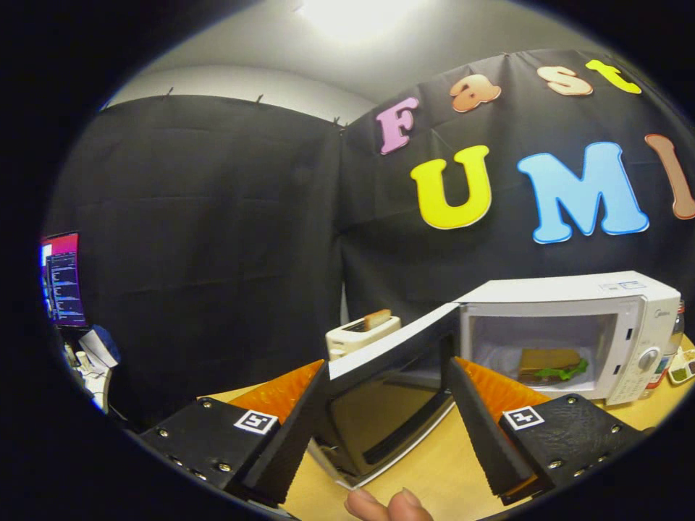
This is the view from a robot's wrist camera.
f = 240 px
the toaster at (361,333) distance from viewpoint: 51.3 cm
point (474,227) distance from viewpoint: 63.0 cm
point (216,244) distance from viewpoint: 83.0 cm
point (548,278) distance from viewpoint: 41.4 cm
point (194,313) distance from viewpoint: 75.3 cm
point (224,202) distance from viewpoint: 85.2 cm
